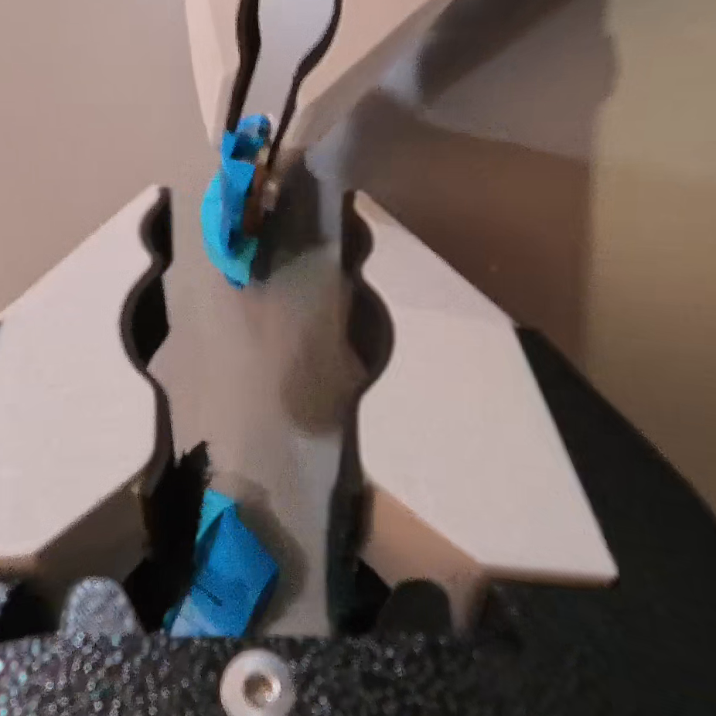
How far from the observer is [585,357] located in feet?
0.48

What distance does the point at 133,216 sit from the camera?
111mm

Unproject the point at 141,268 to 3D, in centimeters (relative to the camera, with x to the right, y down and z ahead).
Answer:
(-3.7, -1.6, 9.9)

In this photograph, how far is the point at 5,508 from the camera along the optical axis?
0.214ft

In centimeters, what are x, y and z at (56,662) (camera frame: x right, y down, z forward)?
(-2.5, 2.4, 5.2)

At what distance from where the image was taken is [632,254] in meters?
0.15

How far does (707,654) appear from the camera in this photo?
0.07 meters

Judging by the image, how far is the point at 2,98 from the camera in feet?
0.66

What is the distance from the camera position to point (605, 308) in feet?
0.48

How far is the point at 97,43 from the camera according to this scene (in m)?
0.20

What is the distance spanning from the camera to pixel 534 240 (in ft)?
0.50
